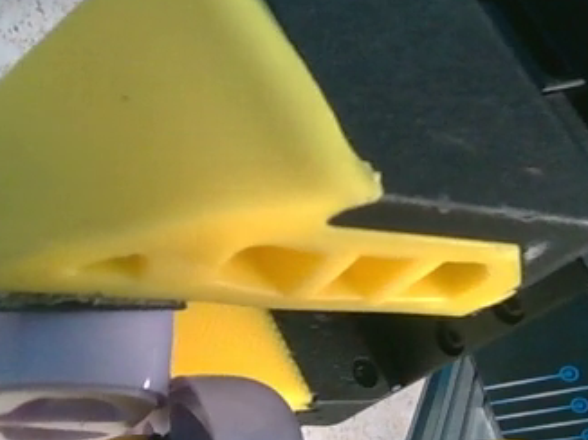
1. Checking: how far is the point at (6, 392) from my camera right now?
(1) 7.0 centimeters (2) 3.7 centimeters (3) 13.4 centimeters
1
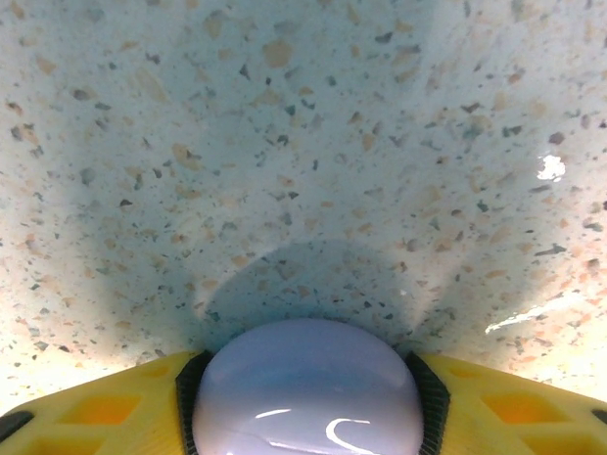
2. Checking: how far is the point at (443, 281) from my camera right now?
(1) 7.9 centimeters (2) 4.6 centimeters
1
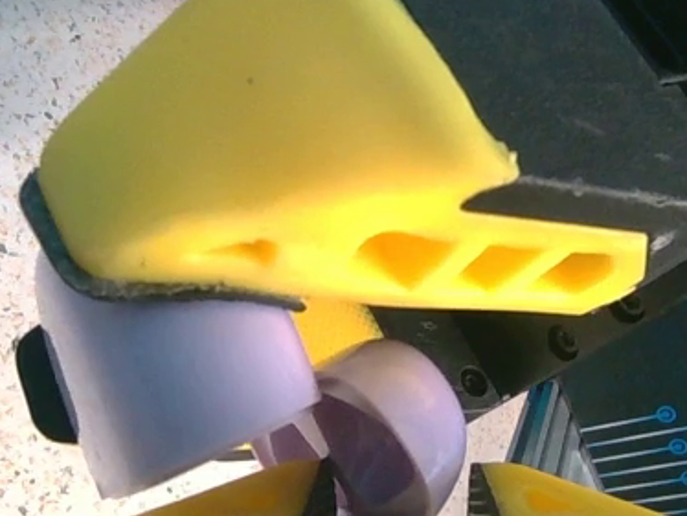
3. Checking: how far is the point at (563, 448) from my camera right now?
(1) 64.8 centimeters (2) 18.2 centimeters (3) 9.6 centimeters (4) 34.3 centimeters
1
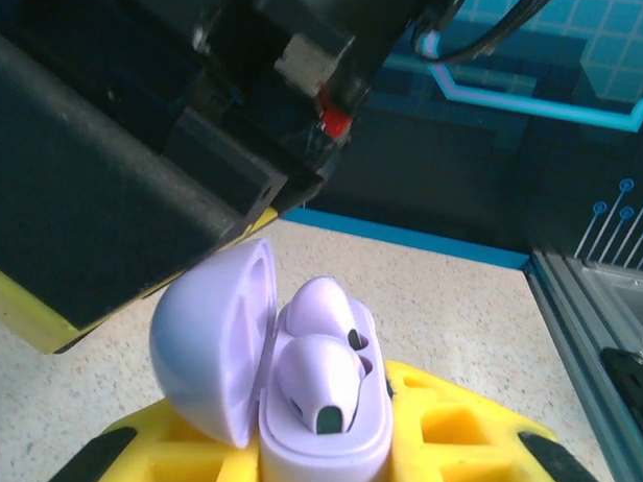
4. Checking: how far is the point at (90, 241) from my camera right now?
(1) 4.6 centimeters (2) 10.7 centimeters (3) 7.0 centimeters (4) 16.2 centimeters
3
